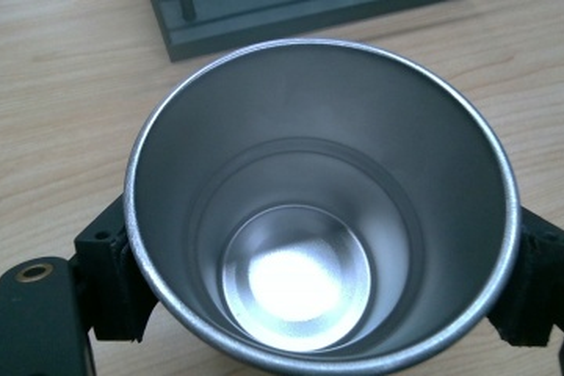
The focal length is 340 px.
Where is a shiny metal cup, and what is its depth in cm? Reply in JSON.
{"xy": [321, 196], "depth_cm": 12.7}
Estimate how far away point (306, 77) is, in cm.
8.4
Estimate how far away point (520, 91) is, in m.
0.209
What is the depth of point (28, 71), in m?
0.221
